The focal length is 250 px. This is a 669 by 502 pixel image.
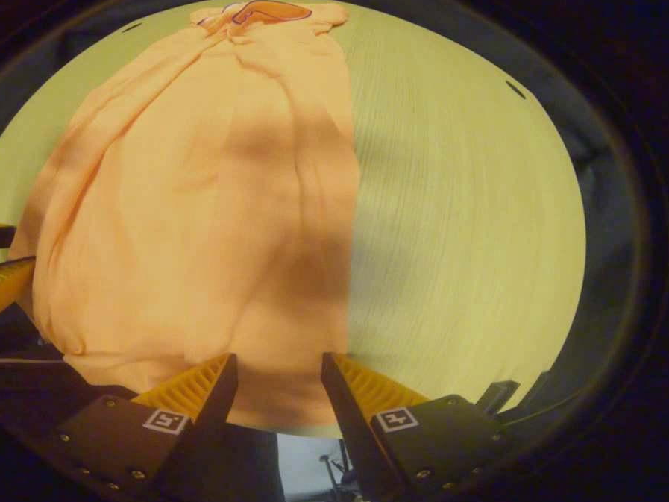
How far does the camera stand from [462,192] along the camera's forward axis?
0.506 ft

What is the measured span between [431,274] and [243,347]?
12.2 cm

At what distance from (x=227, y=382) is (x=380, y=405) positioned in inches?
3.08

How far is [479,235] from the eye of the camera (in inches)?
6.08

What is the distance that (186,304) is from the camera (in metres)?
0.110

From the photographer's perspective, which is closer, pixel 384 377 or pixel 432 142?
pixel 384 377

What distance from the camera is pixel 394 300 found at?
0.136 metres

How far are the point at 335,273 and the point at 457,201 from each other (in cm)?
10.6

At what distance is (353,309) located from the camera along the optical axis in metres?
0.130

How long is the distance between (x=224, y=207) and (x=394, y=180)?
4.06 inches

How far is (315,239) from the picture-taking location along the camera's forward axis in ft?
0.419

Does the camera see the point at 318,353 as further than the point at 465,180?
No

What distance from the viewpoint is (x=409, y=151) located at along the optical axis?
0.148 metres

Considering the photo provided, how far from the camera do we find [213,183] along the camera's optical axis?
0.117 m

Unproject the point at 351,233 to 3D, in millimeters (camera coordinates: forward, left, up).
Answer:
(133, -10, 11)

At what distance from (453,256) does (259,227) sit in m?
0.124

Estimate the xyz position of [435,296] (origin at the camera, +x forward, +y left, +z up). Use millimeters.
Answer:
(142, -66, -32)

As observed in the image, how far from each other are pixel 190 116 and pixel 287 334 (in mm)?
171

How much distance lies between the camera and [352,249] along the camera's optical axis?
13.3 cm

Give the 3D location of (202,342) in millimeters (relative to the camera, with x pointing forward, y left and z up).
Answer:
(110, 72, -60)

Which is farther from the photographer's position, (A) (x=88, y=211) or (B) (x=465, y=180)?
(B) (x=465, y=180)
